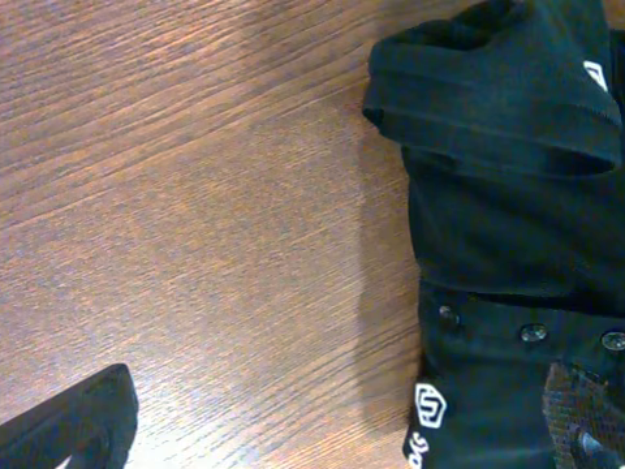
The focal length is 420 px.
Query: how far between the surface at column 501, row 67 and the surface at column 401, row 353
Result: Around 16.3 centimetres.
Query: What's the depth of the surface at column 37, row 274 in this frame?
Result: Around 21.1 centimetres.
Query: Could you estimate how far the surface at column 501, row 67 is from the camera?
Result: The depth is 14.8 centimetres.
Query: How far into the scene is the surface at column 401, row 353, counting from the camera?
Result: Estimated at 24.5 centimetres.
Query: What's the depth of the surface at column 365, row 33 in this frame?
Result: Roughly 20.7 centimetres.
